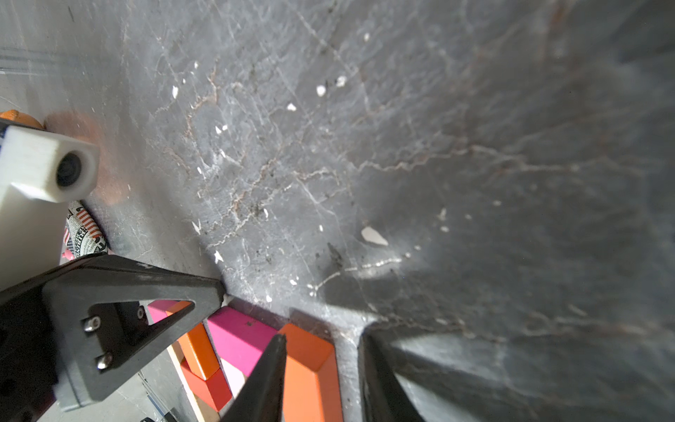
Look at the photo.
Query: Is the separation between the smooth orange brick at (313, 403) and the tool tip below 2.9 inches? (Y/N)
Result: Y
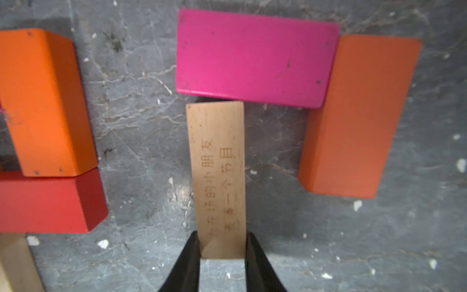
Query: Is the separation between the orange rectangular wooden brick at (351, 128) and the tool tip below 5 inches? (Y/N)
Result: Y
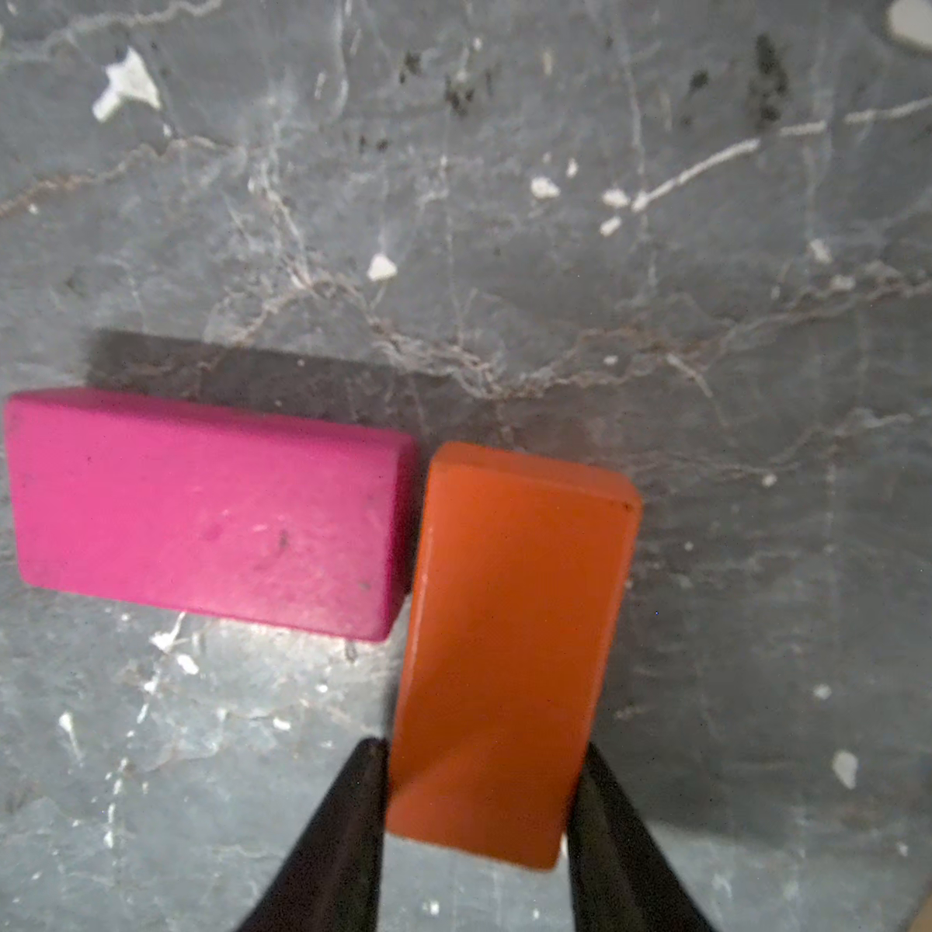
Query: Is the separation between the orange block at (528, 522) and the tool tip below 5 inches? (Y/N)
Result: Y
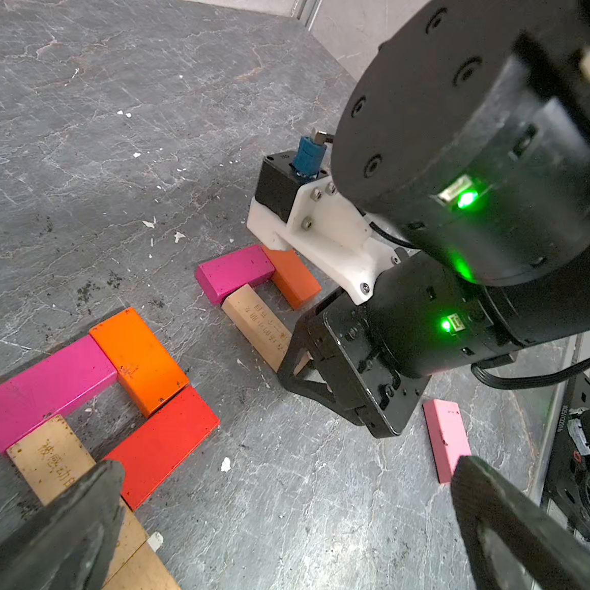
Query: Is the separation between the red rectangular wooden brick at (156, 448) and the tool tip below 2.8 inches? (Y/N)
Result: N
